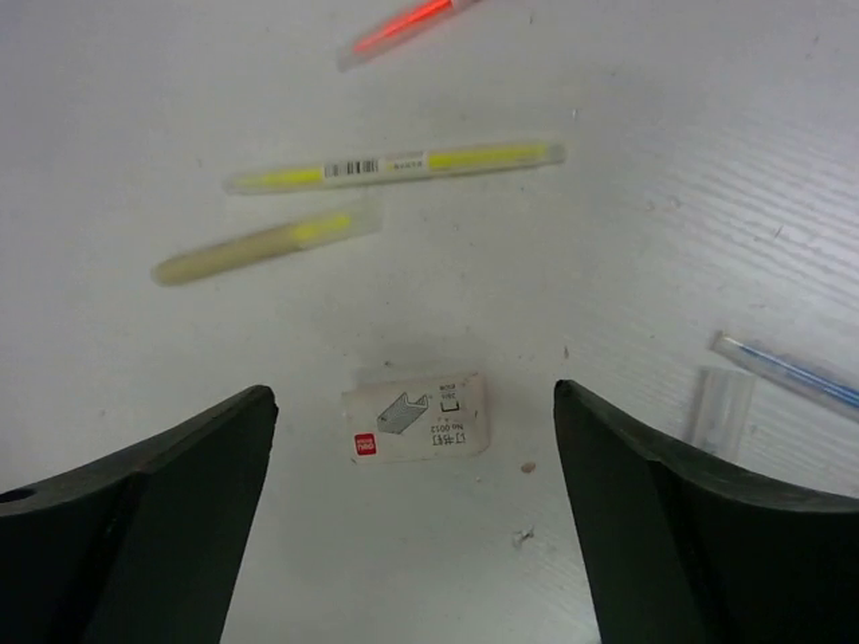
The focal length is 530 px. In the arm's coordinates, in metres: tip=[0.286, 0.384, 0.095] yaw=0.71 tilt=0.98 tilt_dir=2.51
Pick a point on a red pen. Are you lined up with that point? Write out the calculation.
Red pen: pixel (412, 20)
Where the gripper would land if it went straight down: (464, 385)
Gap right in the picture ≈ -0.021 m
Gap up in the picture ≈ 0.151 m
Picture right, in the arm's axes = (cos(yaw), sin(yaw)) = (cos(0.71), sin(0.71)) = (0.758, 0.652)
Picture up, in the arm's axes = (-sin(yaw), cos(yaw)) = (-0.652, 0.758)
Move = gap right * picture right + gap up * picture up = -0.021 * (0.758, 0.652) + 0.151 * (-0.652, 0.758) = (-0.114, 0.101) m
New position = tip + move = (0.286, 0.384) + (-0.114, 0.101) = (0.172, 0.485) m
Length of the move = sqrt((-0.114)^2 + 0.101^2) = 0.152 m
Lined up (within 0.02 m)? 0.152 >= 0.02, so no
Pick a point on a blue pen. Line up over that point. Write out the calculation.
Blue pen: pixel (824, 389)
Where the gripper would land if it went straight down: (464, 385)
Gap right in the picture ≈ 0.119 m
Gap up in the picture ≈ -0.002 m
Picture right, in the arm's axes = (cos(yaw), sin(yaw)) = (cos(0.71), sin(0.71)) = (0.758, 0.652)
Picture up, in the arm's axes = (-sin(yaw), cos(yaw)) = (-0.652, 0.758)
Move = gap right * picture right + gap up * picture up = 0.119 * (0.758, 0.652) + (-0.002) * (-0.652, 0.758) = (0.092, 0.076) m
New position = tip + move = (0.286, 0.384) + (0.092, 0.076) = (0.378, 0.460) m
Length of the move = sqrt(0.092^2 + 0.076^2) = 0.119 m
Lined up to begin with (within 0.02 m)? 0.119 >= 0.02, so no
